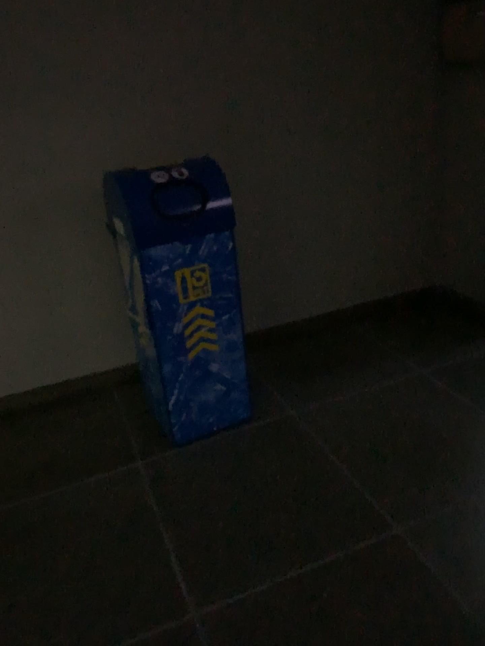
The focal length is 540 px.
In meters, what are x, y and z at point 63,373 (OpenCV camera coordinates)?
(-0.86, 0.28, 2.63)

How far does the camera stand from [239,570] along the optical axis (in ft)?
5.33

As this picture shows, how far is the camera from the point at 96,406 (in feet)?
8.30

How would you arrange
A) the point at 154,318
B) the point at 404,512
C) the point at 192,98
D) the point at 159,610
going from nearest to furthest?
1. the point at 159,610
2. the point at 404,512
3. the point at 154,318
4. the point at 192,98

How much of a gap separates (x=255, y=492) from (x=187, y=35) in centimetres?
188

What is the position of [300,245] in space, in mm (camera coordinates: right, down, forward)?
(312, -376, 2859)

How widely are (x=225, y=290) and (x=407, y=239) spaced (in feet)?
4.93

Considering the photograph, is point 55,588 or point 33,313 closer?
point 55,588

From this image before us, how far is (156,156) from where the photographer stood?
2.41 m

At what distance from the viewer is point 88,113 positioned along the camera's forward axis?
2258 millimetres

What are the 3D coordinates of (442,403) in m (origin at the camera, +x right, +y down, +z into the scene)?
(0.85, 0.37, 2.30)

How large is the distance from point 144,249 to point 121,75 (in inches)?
35.2

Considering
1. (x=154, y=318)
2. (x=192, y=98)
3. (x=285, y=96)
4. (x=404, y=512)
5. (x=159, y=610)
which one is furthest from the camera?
(x=285, y=96)

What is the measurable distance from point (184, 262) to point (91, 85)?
2.99 ft

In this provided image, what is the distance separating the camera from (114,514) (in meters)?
1.88

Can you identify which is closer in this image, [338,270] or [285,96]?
[285,96]

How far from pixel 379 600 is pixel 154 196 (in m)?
1.41

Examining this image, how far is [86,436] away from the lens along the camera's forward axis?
2.32m

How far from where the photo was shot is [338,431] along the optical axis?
2.19 metres

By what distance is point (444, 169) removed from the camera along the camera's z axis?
2984mm

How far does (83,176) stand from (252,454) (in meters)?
1.37

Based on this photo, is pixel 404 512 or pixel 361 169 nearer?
pixel 404 512

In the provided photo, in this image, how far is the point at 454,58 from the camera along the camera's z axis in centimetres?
268
